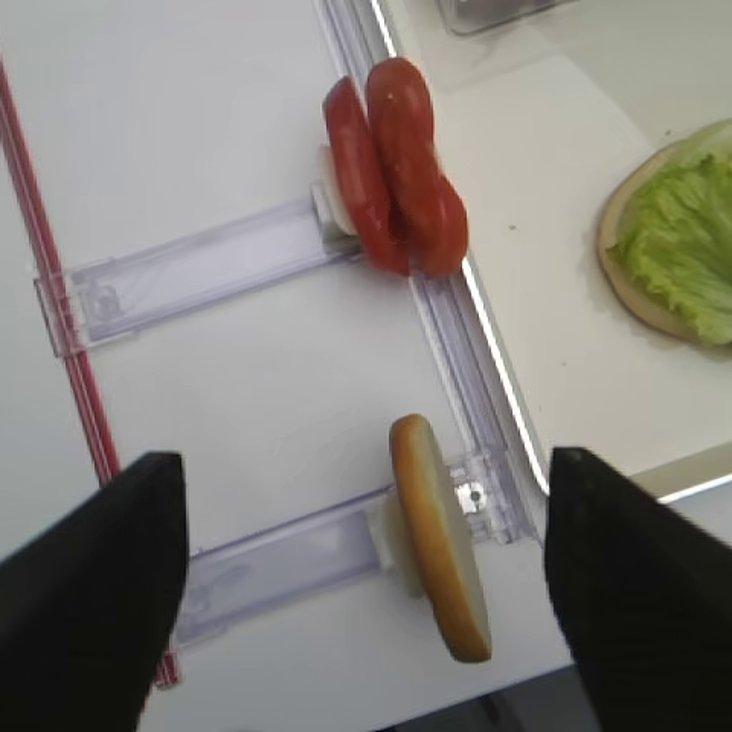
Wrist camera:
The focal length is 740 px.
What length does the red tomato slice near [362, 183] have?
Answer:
I'd say 7.7cm.
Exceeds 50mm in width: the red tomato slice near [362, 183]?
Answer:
No
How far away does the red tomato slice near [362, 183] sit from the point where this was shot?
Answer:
It's roughly 29.3cm from the lens.
